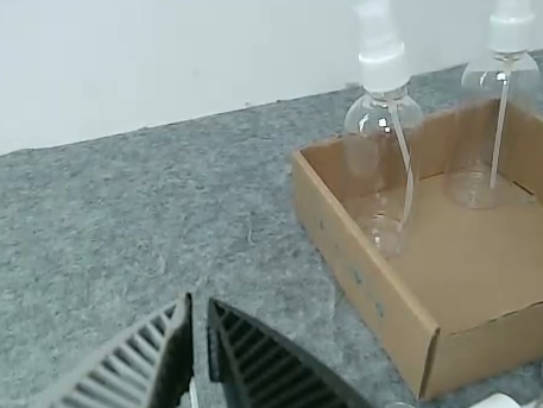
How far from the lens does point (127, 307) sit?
0.310 m

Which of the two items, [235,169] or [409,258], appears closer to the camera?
[409,258]

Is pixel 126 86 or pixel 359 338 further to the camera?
pixel 126 86

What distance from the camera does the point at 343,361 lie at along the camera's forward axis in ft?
0.901

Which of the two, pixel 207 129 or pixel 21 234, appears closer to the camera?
pixel 21 234

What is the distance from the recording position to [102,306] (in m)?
0.312

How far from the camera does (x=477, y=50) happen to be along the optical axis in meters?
0.522

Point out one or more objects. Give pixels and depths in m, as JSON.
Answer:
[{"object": "white wall", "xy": [109, 12], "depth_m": 0.418}, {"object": "box", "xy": [488, 287], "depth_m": 0.305}]

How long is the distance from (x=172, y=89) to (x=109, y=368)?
1.307 feet

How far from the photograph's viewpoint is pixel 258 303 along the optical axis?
0.307 m

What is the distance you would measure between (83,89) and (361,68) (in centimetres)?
27.2

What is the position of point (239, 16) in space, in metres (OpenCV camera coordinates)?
(-0.027, -0.155, 0.446)

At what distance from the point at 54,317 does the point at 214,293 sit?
9.4cm

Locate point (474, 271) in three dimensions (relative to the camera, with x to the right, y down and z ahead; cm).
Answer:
(11.7, 3.9, 31.5)

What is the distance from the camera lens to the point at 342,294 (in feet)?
1.018

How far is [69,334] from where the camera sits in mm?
296

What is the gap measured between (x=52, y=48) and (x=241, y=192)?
7.52 inches

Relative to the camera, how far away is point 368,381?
265 millimetres
